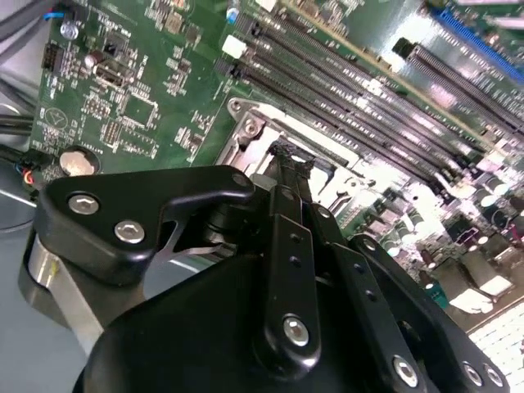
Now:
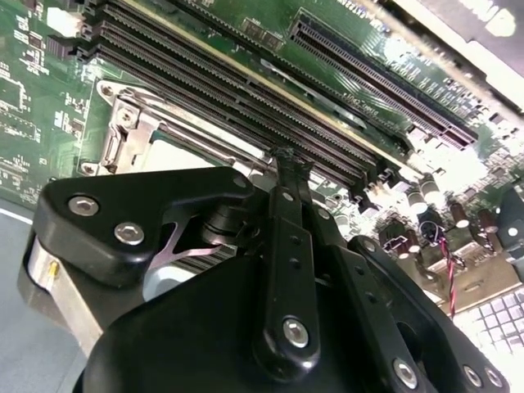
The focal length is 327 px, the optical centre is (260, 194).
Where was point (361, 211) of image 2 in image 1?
[446, 204]
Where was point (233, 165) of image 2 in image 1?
[334, 172]
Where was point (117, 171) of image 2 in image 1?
hidden
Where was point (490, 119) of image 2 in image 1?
out of view
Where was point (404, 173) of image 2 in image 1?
[483, 167]
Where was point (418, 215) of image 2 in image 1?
[485, 208]
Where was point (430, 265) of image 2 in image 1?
[497, 254]
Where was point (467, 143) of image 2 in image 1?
out of view
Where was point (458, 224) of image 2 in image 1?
[520, 213]
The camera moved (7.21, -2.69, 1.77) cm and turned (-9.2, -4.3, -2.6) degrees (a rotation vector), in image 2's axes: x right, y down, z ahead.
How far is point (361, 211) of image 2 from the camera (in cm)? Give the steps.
Match in image 1: (446, 204)
Lens distortion: small
Corrected for the turn = (446, 204) rotated by (9.2, 4.3, 2.6) degrees = (482, 160)
Shift in x = 482 - 361 = 121 px
Pixels from centre = 482 - 260 = 222 px
Depth = (focal length × move right - pixels from centre × move ahead) / shift = (327 × 7.21 - 222 × 1.77) / 121 = (2357.67 - 392.94) / 121 = 1964.73 / 121 = 16.2 cm
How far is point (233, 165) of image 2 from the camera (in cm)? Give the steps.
Match in image 1: (334, 172)
Lens distortion: small
Corrected for the turn = (334, 172) rotated by (9.2, 4.3, 2.6) degrees = (365, 121)
Shift in x = 365 - 233 = 132 px
Pixels from centre = 365 - 260 = 105 px
Depth = (focal length × move right - pixels from centre × move ahead) / shift = (327 × 7.21 - 105 × 1.77) / 132 = (2357.67 - 185.85) / 132 = 2171.82 / 132 = 16.5 cm
